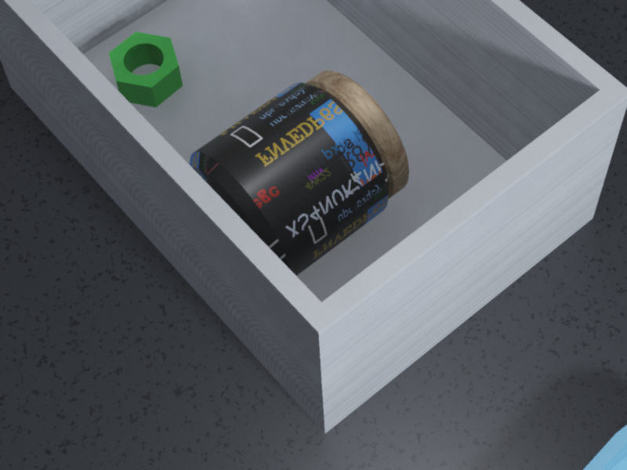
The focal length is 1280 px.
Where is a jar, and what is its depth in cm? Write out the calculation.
Location: (307, 167)
Opposite edges: (262, 105), (356, 230)
Size in the image = sqrt((356 - 262)**2 + (230 - 105)**2) = 156 px
Real size ~ 8.3 cm
Distance from the camera = focal length * real size / size in the image = 1280 * 8.3 / 156 = 68.1 cm
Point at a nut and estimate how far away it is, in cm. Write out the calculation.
Location: (143, 55)
Opposite edges: (136, 31), (156, 106)
Size in the image = sqrt((156 - 136)**2 + (106 - 31)**2) = 78 px
Real size ~ 4.8 cm
Distance from the camera = focal length * real size / size in the image = 1280 * 4.8 / 78 = 78.8 cm
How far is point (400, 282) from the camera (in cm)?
58.9
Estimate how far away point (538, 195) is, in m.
0.637
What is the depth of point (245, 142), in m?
0.656
